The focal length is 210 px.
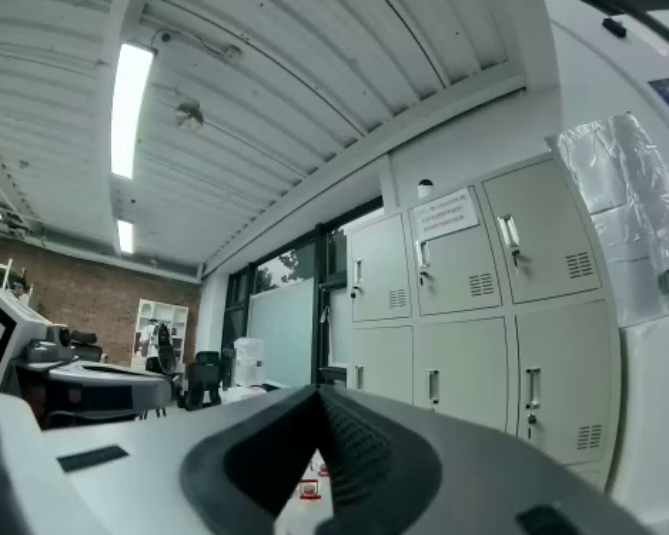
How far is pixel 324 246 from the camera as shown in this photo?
2340 millimetres

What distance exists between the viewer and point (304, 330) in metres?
2.242

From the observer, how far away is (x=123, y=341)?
3.048 m

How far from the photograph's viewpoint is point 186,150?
1.633 metres

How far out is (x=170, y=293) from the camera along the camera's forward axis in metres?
3.977

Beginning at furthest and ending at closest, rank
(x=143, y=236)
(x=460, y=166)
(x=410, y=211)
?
(x=143, y=236) → (x=460, y=166) → (x=410, y=211)

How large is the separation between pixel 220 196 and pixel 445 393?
2.732 m

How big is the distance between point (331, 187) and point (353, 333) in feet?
4.983

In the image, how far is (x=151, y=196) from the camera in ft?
6.978

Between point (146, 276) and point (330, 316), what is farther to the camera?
point (146, 276)

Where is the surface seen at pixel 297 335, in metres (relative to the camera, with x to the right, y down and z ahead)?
(-0.410, 0.764, 2.305)

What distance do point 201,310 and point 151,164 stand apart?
3.294m

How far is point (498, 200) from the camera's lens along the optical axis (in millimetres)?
606

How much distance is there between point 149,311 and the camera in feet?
11.562

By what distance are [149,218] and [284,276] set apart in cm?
227.0

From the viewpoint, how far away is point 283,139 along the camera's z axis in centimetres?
168.8

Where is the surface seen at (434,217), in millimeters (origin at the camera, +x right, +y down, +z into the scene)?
(368, -186, 758)

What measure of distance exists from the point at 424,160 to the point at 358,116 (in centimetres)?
62.1

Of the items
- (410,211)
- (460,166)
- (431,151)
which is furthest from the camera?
(431,151)

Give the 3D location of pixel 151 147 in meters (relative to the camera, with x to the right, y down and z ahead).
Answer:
(-1.686, -1.166, 1.505)

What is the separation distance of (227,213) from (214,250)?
1.419 m

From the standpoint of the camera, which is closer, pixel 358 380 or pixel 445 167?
pixel 358 380

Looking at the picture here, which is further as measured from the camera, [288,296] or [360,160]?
[288,296]
